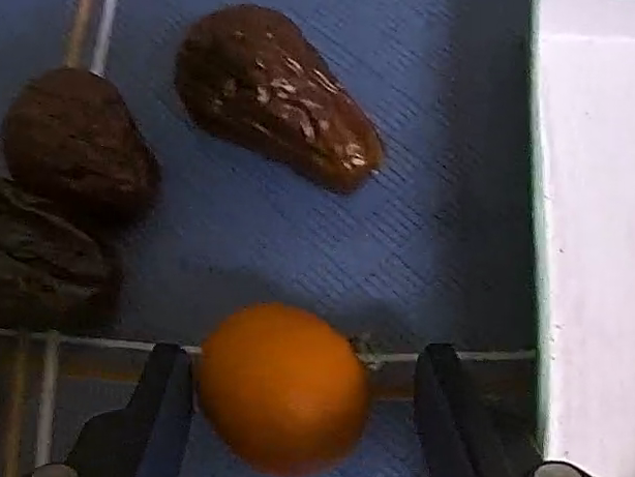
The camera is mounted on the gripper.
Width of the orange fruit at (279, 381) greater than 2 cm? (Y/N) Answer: Y
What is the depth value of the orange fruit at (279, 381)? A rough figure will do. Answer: 11 cm
